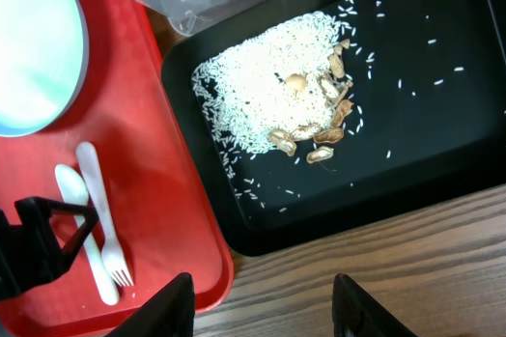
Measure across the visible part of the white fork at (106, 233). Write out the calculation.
Real size ≈ 15.6 cm
Edges: (81, 142), (121, 285)
Size in the image = sqrt((121 - 81)^2 + (285 - 142)^2) = 148 px
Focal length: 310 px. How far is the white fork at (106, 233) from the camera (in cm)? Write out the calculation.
Distance = focal length * real size / size in the image = 310 * 15.6 / 148 = 32.7 cm
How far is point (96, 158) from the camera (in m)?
0.32
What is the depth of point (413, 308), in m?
0.29
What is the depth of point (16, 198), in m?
0.35
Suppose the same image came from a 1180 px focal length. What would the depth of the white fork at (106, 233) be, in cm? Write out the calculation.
Distance = focal length * real size / size in the image = 1180 * 15.6 / 148 = 124.4 cm
